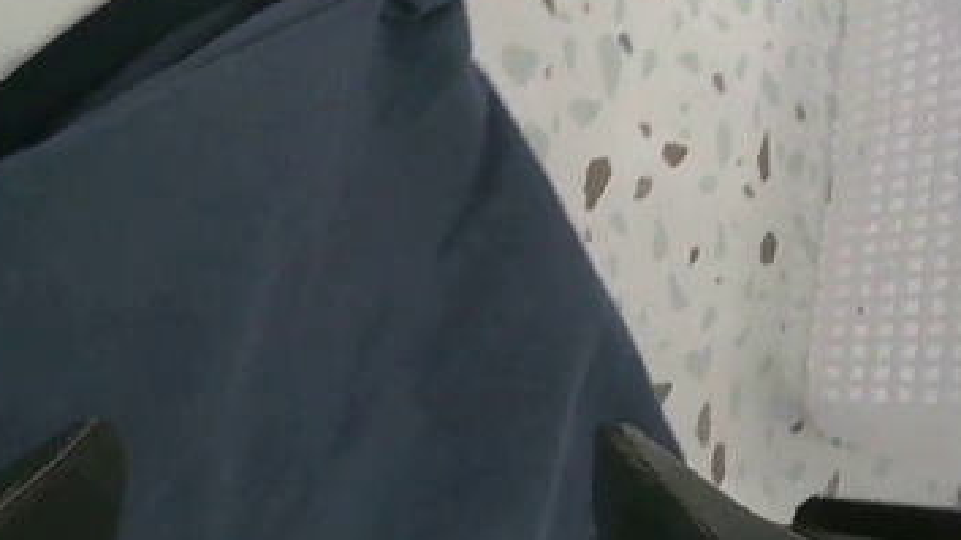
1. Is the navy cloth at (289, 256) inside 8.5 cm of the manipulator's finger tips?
No.
